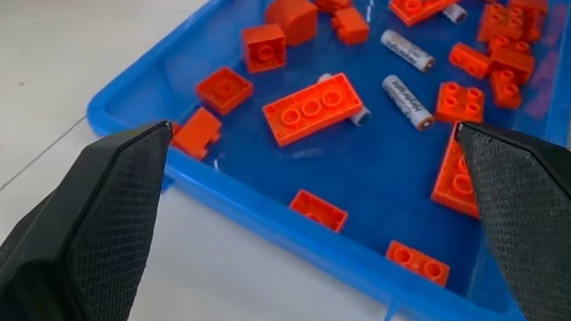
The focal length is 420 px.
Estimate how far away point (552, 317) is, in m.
0.07
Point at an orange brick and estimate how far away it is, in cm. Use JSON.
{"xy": [291, 11], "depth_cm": 32.2}
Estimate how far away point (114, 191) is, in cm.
7.0
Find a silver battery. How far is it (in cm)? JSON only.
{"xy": [399, 93], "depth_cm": 28.7}
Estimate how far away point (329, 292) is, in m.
0.21
